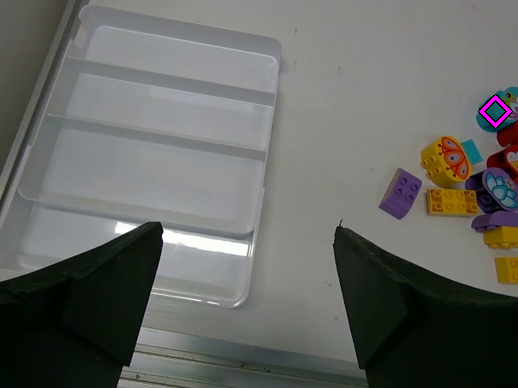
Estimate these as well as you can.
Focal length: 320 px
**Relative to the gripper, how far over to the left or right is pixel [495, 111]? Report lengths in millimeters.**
About 324 mm to the right, I think.

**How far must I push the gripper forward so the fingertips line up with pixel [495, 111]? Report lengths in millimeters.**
That'd be 281 mm.

